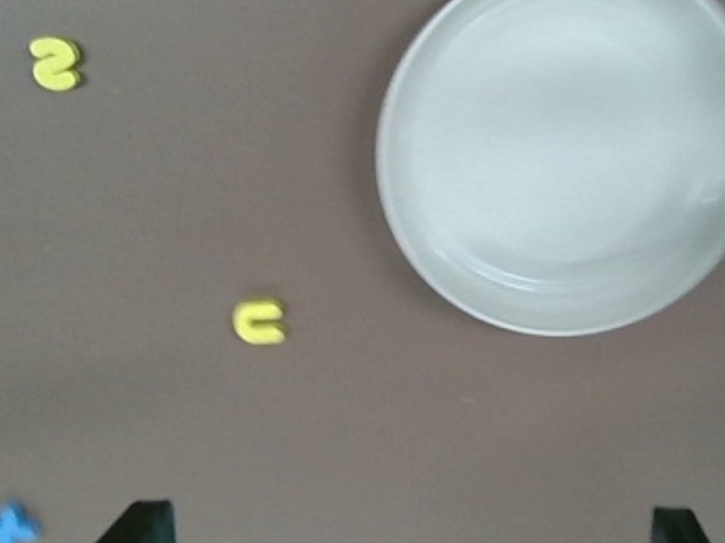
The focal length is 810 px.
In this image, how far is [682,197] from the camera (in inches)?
16.48

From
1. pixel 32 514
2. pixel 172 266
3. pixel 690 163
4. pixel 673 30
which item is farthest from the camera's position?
pixel 32 514

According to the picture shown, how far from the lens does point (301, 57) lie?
40.8cm

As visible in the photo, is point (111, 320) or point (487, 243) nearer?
point (487, 243)

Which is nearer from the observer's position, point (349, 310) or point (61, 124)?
point (61, 124)

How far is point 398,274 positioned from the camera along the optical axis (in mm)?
450

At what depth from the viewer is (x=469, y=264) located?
17.18 inches

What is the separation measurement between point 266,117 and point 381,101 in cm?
5.9

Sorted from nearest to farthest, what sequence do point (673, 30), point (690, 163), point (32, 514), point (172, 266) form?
point (673, 30), point (690, 163), point (172, 266), point (32, 514)

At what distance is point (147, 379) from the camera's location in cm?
47.9

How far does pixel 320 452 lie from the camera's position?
1.623 ft

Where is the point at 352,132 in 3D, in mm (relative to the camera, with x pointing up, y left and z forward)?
(72, 5, 422)

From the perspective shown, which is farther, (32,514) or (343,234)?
(32,514)

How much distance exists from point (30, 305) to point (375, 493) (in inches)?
8.82

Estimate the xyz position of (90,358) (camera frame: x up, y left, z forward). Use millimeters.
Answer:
(-47, 149, 475)

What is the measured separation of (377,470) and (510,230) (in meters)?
0.172

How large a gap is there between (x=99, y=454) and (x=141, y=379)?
5.7 cm

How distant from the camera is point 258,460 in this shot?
49.7 centimetres

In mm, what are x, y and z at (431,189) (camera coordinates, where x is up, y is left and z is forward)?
(43, -37, 423)

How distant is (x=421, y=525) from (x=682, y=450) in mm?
170

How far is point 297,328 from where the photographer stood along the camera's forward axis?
18.29 inches

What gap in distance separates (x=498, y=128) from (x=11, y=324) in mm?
284

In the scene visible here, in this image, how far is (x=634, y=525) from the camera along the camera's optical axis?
20.05 inches
